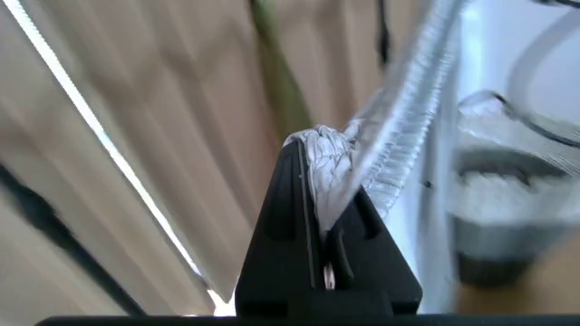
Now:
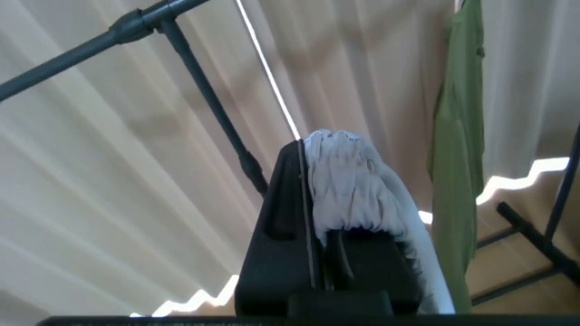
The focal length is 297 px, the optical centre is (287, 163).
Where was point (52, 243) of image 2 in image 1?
out of view
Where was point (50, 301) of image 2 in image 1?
out of view
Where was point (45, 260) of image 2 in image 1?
out of view
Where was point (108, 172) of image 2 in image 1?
out of view
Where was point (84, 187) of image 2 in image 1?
out of view
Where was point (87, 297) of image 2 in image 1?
out of view
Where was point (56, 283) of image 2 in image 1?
out of view
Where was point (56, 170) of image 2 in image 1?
out of view
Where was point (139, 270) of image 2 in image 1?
out of view
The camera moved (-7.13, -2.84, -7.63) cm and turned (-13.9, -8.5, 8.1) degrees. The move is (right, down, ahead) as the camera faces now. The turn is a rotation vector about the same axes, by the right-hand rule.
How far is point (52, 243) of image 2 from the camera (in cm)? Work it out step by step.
Same point in image 1: out of view, so can't triangulate
Depth by eye ≈ 75.7 cm
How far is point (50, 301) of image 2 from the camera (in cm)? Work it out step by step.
Same point in image 1: out of view, so can't triangulate
Depth by eye ≈ 88.0 cm
